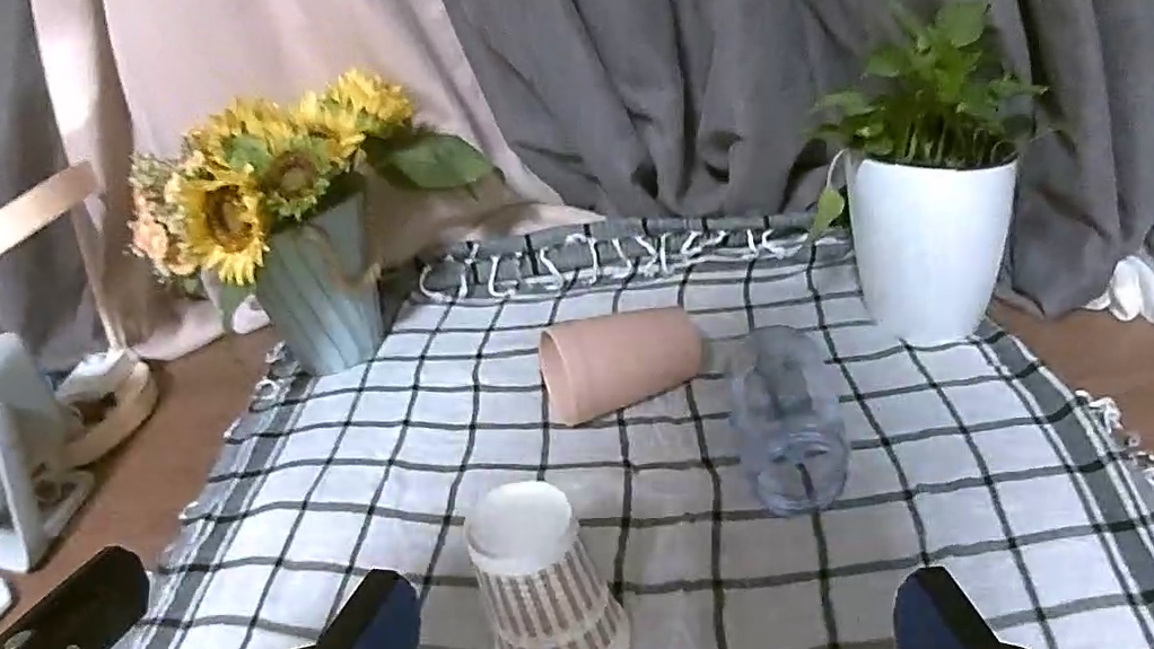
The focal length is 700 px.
Prompt: Planning a pinch grasp: is the pink cup @ (621, 364) narrower than the 30mm finger gap?
[1] No
[2] Yes
Response: 1

Prompt: Estimate depth: the pink cup @ (621, 364).
[1] 2179mm
[2] 488mm
[3] 1032mm
Response: 2

Prompt: So how long's the pink cup @ (621, 364)?
[1] 126mm
[2] 229mm
[3] 69mm
Response: 1

